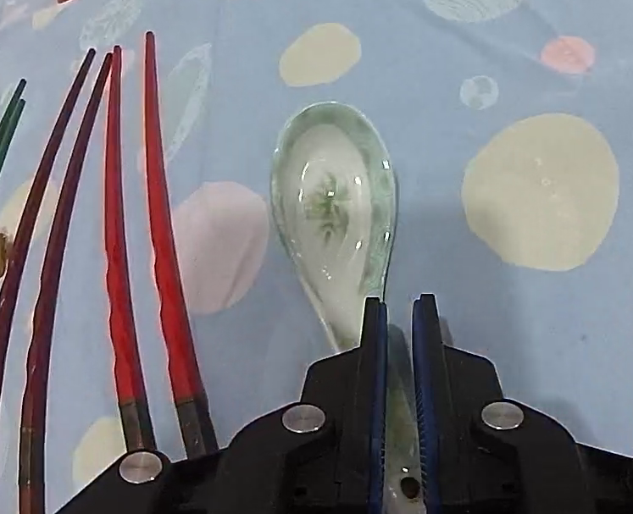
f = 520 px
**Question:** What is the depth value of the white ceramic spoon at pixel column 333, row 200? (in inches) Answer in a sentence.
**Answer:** The depth of the white ceramic spoon at pixel column 333, row 200 is 5.9 in.

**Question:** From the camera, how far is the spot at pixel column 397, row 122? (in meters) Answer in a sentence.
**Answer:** The spot at pixel column 397, row 122 lies at roughly 0.167 m from the camera.

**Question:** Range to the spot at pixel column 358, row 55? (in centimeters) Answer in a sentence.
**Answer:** The estimated depth of the spot at pixel column 358, row 55 from the camera is 18.9 cm.

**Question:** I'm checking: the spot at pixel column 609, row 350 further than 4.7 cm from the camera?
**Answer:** Yes.

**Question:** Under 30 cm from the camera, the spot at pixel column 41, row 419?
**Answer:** Yes.

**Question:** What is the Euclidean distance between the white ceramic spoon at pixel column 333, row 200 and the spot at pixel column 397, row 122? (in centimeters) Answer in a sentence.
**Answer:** The white ceramic spoon at pixel column 333, row 200 and the spot at pixel column 397, row 122 are 3.9 cm apart.

